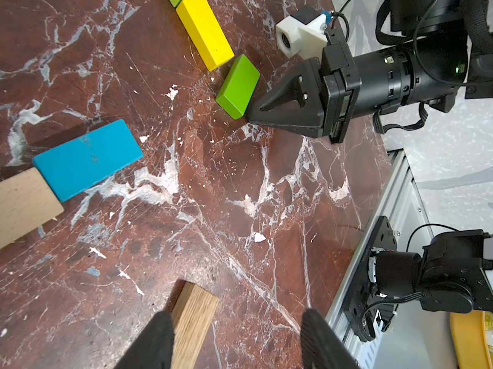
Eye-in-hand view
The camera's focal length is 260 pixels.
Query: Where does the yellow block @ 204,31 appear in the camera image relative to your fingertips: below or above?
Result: above
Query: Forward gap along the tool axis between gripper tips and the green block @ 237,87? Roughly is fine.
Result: 0.21 m
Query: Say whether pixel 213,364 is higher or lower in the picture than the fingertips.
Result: lower
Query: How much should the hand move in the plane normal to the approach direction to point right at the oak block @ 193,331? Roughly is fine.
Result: left by 0.03 m, down by 0.10 m
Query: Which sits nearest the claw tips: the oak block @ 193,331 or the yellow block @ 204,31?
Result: the oak block
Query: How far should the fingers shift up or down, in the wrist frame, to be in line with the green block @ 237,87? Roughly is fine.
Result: up by 0.04 m
